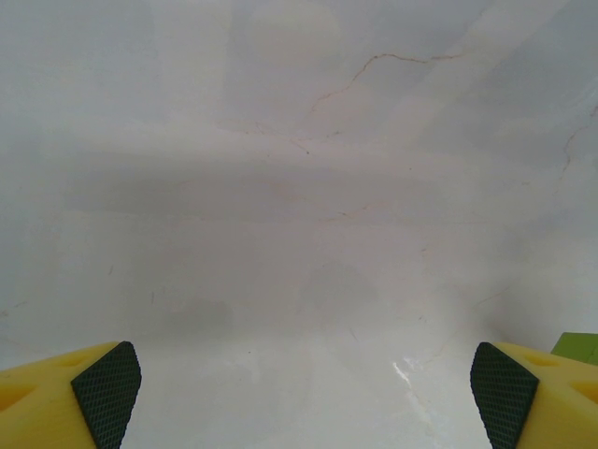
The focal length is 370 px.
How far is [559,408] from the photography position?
63 millimetres

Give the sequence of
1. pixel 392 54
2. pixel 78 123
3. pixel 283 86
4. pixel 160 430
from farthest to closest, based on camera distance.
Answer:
pixel 392 54 > pixel 283 86 > pixel 78 123 > pixel 160 430

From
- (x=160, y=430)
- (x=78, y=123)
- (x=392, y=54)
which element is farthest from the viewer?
(x=392, y=54)

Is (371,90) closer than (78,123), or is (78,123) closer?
(78,123)

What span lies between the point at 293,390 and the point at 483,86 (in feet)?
0.771

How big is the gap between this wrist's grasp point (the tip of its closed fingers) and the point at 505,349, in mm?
47

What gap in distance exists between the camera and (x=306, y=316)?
185 mm

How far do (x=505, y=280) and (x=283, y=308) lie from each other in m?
0.138

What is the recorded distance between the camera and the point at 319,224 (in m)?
0.199

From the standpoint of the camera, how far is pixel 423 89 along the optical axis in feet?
0.792

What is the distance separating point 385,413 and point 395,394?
1.1 centimetres

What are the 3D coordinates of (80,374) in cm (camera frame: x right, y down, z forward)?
(-4.4, 3.0, 7.2)

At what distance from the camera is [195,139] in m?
0.192

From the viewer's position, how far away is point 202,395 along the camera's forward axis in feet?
0.537

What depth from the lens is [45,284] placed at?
15.9 cm

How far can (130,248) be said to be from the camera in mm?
171

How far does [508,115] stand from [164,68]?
22.8 centimetres

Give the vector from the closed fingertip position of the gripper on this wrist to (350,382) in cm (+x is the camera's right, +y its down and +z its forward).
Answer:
(2.4, 4.4, 8.9)

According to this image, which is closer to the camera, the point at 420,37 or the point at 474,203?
the point at 474,203

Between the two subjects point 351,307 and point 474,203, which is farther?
point 474,203

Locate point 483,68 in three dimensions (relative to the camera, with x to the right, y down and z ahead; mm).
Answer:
(132, -111, 261)

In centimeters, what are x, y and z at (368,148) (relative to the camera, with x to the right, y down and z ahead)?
(4.1, -4.5, 21.9)

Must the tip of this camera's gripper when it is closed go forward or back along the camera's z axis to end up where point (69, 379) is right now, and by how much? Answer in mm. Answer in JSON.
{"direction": "back", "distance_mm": 24}

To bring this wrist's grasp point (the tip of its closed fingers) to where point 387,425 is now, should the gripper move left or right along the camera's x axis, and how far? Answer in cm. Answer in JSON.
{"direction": "right", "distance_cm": 4.2}

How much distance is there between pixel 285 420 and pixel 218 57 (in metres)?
0.194

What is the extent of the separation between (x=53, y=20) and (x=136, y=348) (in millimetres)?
172

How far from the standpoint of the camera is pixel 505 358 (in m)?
0.079
